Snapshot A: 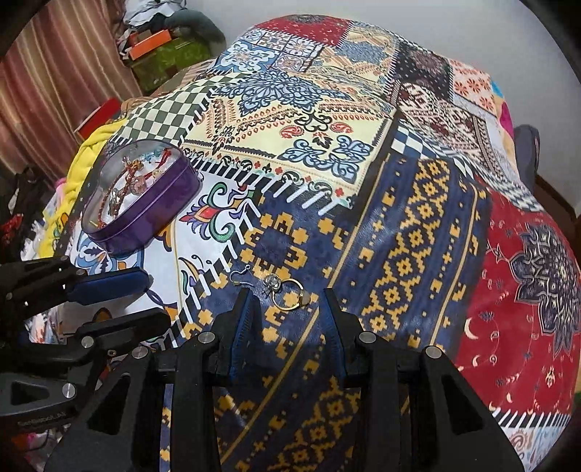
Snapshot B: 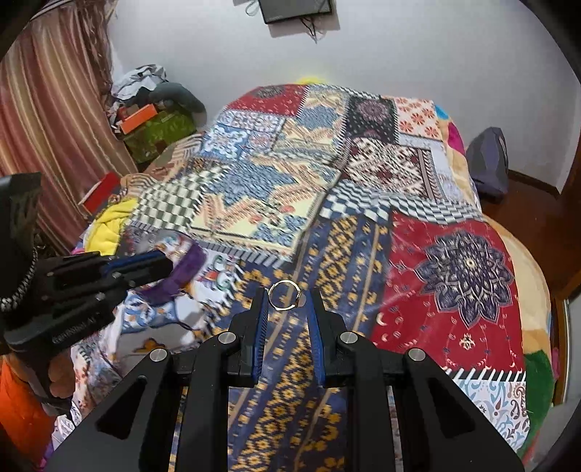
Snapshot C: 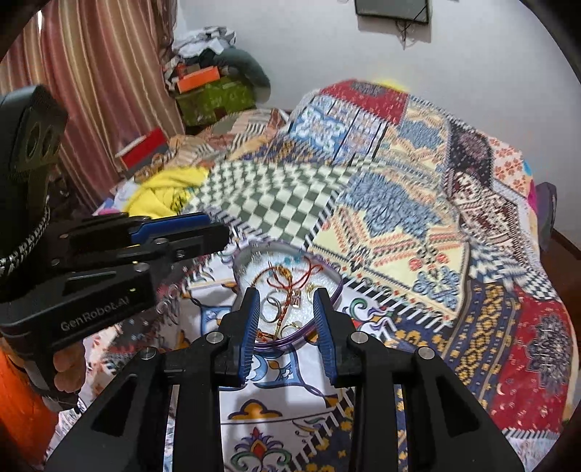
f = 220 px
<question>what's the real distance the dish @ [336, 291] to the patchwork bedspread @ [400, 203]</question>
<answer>143 millimeters</answer>
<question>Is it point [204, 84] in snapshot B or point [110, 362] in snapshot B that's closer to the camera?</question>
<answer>point [110, 362] in snapshot B</answer>
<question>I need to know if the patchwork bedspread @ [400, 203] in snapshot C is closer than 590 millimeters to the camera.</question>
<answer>yes</answer>
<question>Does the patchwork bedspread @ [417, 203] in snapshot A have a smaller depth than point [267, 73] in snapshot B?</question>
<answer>yes</answer>
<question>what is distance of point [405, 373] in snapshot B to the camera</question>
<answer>58 millimeters</answer>
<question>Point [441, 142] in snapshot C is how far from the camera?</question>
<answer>420 millimeters</answer>
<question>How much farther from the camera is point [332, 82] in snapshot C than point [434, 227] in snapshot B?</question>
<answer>924 millimeters</answer>
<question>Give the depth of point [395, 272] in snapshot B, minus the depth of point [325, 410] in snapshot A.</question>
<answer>103 millimeters</answer>
